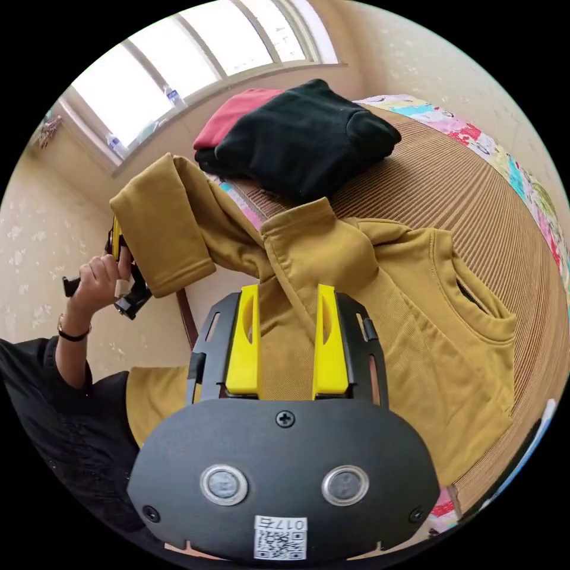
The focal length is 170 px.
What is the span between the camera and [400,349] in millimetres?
165

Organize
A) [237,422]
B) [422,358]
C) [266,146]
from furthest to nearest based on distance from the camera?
[266,146] > [422,358] > [237,422]

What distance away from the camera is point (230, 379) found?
2.46 inches

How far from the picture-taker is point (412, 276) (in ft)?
0.620

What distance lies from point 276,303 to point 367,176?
0.329m

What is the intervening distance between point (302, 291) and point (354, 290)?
0.215ft

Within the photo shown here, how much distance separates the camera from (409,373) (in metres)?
0.148

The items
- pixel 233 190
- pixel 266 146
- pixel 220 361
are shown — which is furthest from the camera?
pixel 233 190

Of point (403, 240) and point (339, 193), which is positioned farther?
point (339, 193)

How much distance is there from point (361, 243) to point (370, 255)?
1.9cm

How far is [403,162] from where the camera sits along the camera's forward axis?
267 mm

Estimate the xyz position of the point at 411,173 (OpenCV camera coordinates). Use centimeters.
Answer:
(28.7, -26.7, 24.9)

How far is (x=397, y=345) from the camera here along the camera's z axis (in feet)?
0.548

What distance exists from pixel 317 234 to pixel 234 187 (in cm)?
33.1

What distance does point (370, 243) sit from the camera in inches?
7.09

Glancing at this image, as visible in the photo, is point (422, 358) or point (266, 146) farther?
point (266, 146)

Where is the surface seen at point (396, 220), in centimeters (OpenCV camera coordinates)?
(18.9, -11.9, 22.6)

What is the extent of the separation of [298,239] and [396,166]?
340mm

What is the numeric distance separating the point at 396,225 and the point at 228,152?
299 mm

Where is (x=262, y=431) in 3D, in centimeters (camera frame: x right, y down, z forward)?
(-0.7, 4.4, 4.1)

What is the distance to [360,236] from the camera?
0.181m

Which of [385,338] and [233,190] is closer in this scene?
[385,338]

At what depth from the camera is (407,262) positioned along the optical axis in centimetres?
19.7
